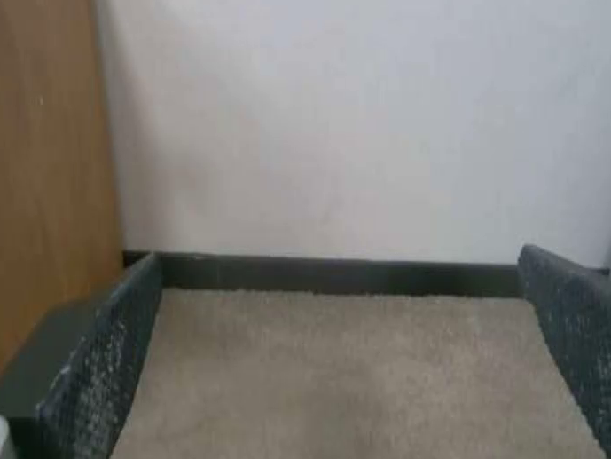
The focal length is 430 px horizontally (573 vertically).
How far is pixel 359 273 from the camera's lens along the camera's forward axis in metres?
0.80

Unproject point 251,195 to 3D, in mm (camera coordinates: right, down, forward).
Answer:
(-92, -43, 738)

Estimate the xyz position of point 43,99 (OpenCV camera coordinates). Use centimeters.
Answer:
(-29.2, -10.8, 47.9)

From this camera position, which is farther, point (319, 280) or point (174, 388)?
point (319, 280)

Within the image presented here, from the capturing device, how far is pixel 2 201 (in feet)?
1.36

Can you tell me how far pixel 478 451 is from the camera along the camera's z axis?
0.59m

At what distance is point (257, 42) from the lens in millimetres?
648

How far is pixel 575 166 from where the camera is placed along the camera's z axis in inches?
30.13

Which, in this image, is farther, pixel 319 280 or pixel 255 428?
pixel 319 280

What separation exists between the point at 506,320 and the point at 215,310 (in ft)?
1.76

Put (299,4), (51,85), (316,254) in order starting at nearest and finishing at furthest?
(51,85), (299,4), (316,254)

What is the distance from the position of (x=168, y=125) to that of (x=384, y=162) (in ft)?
1.17

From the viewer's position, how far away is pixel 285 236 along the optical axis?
2.537ft

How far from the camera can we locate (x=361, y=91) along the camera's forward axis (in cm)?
68.7

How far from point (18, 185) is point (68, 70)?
150 millimetres

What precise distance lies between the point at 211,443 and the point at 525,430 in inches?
17.89

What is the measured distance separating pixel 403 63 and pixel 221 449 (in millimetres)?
501

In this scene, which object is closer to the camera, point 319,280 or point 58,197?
point 58,197

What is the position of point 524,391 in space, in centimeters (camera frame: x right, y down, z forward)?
(34.9, 19.4, 67.4)

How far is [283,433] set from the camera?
1.899 ft

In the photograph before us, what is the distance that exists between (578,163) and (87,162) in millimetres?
804

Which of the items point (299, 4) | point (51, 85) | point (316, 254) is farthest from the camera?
point (316, 254)

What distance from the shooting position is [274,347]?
69.5 cm
